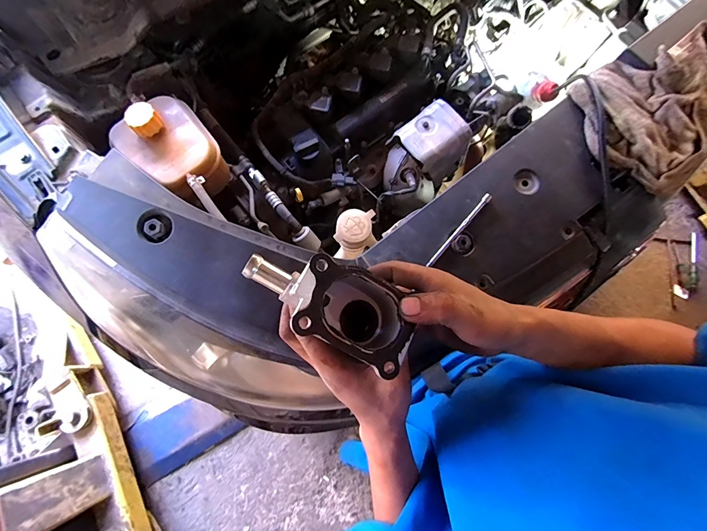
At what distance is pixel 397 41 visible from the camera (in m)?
0.78

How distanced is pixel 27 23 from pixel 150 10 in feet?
0.66

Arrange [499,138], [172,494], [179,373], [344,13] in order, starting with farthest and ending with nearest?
[172,494] > [344,13] > [499,138] > [179,373]

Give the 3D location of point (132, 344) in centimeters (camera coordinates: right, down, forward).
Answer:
(-34.9, 12.4, 54.0)

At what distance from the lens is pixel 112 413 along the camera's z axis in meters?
1.30

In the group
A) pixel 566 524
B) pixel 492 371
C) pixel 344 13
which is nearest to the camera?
pixel 566 524

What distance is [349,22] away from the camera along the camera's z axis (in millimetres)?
1039

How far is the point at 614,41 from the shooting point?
0.89 m

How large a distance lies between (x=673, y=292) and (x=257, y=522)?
191.2cm

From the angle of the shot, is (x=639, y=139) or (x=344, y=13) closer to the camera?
(x=639, y=139)

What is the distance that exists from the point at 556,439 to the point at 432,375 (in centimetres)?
21.9

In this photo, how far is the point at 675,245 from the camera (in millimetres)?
1481

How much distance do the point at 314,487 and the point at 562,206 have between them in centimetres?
131.0

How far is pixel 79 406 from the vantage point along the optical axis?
1210 mm

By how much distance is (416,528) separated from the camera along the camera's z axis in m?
0.28

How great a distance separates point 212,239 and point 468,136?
1.951ft

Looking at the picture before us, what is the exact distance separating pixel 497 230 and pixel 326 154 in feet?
1.34

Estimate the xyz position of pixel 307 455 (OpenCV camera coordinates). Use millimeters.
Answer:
(-180, 748, 1351)

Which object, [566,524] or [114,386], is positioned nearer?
[566,524]

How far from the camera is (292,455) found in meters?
1.35

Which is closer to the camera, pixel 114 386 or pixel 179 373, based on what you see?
pixel 179 373

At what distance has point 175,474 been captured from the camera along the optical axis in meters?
1.37

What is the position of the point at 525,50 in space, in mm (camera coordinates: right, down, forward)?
(528, -660, 1051)
